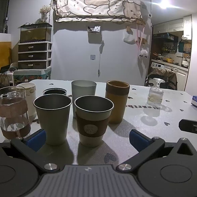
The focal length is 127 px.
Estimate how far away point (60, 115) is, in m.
0.246
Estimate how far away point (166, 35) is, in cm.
235.0
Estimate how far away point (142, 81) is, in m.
1.437
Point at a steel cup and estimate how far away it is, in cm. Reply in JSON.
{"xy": [52, 117], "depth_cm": 24.1}
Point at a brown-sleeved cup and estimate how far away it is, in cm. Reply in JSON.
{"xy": [92, 121], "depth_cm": 24.8}
